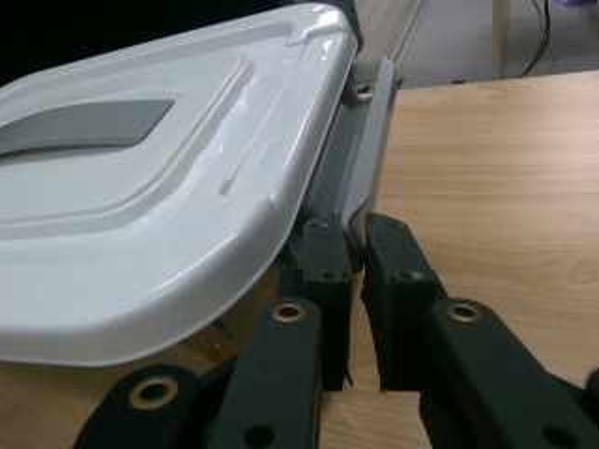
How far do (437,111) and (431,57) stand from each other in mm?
1594

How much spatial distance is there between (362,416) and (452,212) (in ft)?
0.428

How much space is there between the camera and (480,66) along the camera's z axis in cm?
153.9

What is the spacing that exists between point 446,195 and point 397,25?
2108 mm

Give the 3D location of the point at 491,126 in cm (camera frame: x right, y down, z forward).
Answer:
(13.9, -7.1, 28.7)

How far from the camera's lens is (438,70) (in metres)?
1.620

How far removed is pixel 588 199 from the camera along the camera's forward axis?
0.217m

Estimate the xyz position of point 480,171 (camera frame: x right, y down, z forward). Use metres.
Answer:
(0.118, -0.035, 0.260)

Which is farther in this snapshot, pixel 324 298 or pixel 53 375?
pixel 53 375

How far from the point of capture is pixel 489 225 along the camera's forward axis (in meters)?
0.228

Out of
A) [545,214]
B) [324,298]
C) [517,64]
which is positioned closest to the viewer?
[324,298]

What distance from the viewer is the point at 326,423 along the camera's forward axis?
0.605 feet

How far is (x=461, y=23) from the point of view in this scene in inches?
72.38

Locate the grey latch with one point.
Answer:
(371, 148)

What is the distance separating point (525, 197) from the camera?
0.233 meters

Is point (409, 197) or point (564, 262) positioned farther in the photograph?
point (409, 197)

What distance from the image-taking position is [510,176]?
0.814 feet

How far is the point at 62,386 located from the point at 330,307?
0.800ft
